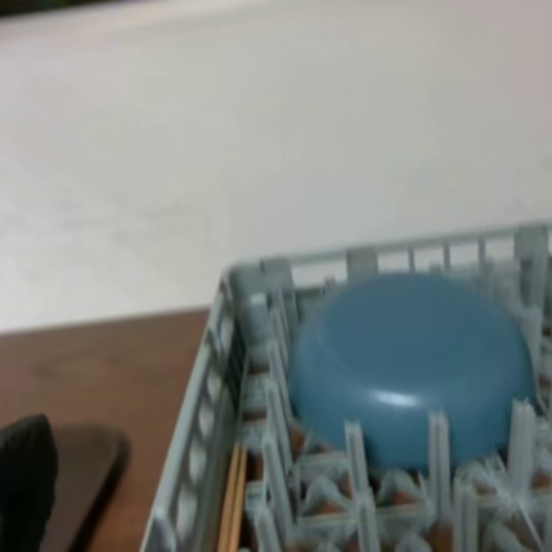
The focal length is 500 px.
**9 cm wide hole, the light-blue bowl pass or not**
No

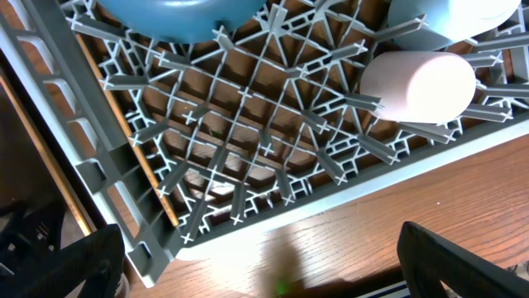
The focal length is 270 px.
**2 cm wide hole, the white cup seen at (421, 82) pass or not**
No

